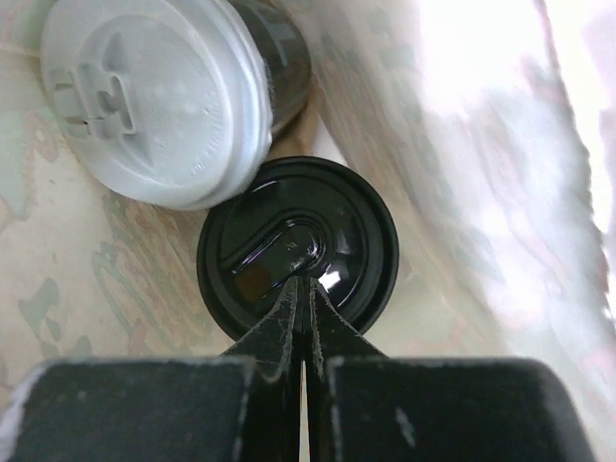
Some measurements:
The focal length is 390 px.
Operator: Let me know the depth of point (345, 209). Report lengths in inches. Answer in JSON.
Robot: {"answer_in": 6}
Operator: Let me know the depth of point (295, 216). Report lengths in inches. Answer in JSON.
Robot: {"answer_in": 6}
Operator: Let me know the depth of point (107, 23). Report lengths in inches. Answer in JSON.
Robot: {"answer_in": 5}
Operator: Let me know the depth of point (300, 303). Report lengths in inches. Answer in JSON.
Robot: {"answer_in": 5}
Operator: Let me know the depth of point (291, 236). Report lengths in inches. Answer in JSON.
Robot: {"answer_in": 6}
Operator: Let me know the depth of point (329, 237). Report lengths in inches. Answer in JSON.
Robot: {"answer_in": 6}
